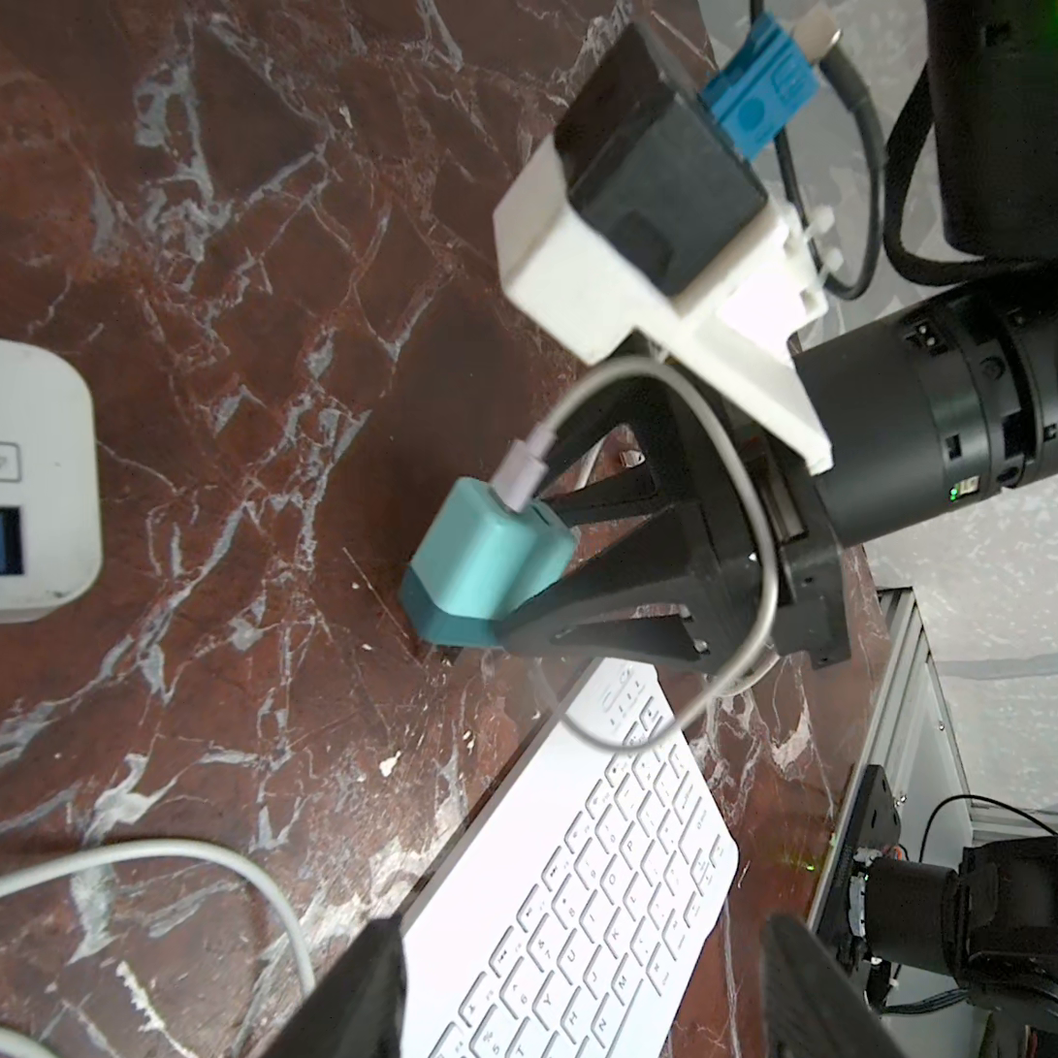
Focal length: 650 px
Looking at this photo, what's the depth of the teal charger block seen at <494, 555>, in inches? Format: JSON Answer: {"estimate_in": 8}
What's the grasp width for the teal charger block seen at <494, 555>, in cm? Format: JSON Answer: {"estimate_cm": 4}
